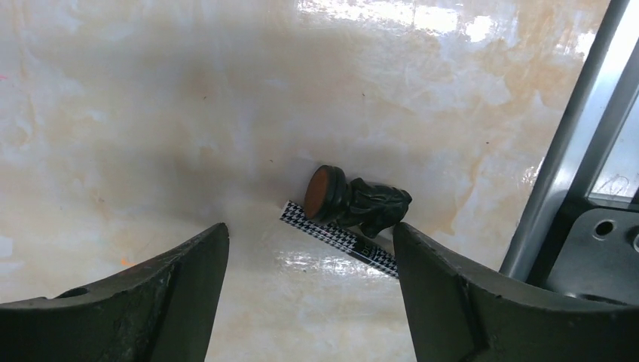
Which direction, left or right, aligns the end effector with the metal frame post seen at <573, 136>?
right
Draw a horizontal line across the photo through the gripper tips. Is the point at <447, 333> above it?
no
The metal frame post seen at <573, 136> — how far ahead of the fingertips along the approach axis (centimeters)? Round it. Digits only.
2
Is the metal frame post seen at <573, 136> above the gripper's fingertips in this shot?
yes
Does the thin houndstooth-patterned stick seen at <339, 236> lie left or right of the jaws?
right
